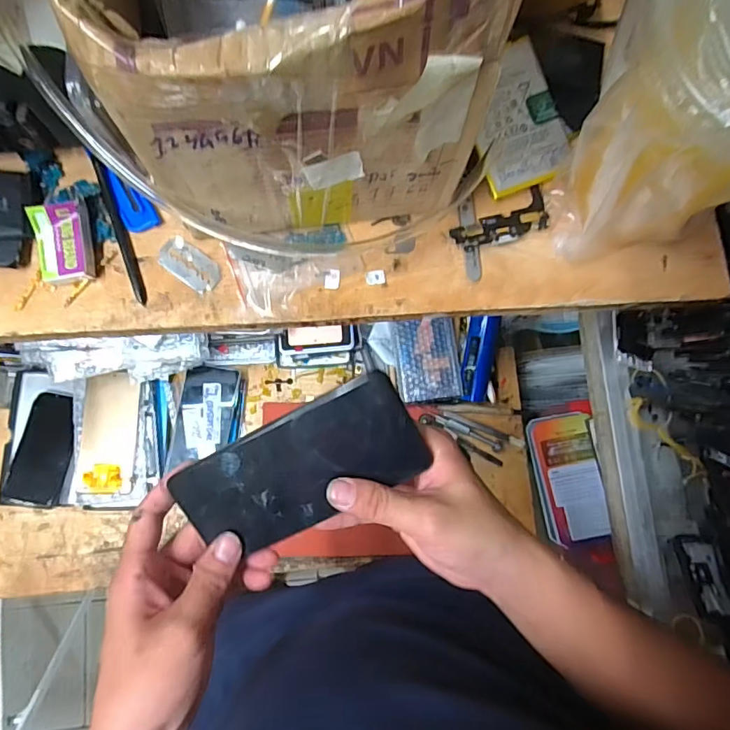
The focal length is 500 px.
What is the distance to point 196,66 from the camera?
170 millimetres

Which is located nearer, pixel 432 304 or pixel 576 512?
pixel 432 304

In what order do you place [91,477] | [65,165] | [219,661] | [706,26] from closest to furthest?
1. [706,26]
2. [65,165]
3. [219,661]
4. [91,477]

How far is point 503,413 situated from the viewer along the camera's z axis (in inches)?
27.90

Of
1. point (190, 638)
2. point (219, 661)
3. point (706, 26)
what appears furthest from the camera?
point (219, 661)

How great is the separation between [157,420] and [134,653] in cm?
42.4

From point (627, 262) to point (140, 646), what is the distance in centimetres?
38.1

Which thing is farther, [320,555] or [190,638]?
[320,555]

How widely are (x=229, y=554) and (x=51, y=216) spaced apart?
0.24m

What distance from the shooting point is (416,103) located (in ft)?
0.67

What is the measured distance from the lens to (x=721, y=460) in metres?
0.44

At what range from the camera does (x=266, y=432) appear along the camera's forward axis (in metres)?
0.32

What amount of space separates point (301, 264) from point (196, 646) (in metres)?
0.24

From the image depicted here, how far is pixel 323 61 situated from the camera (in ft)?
0.57

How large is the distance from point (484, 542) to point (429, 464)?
5.7 cm

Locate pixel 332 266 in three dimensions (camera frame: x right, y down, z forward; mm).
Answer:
(-21, -64, 323)

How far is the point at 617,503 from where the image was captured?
1.588 ft

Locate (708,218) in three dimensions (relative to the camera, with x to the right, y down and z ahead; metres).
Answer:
(0.225, -0.096, 0.328)

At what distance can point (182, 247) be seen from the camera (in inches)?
12.70

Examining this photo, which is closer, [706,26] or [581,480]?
[706,26]

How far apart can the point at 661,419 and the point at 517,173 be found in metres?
0.30

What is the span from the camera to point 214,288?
318 millimetres

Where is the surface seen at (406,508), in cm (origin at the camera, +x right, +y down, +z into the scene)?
(2.5, 8.6, 29.8)
